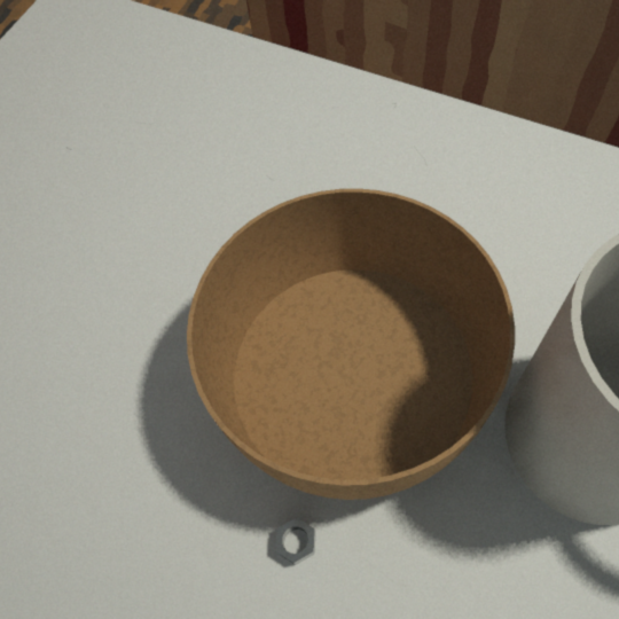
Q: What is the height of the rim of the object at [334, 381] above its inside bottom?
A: around 6 centimeters
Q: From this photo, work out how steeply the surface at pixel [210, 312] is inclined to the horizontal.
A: around 87°
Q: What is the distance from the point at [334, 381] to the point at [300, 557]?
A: around 8 centimeters
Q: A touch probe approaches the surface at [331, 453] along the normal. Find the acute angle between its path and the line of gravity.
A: around 0°
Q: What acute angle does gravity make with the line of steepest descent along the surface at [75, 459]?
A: around 90°
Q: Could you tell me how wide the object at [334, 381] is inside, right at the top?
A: around 13 centimeters
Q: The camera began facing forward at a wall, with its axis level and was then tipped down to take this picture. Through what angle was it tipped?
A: around 63°
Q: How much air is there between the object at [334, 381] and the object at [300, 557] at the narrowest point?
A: around 1 centimeter
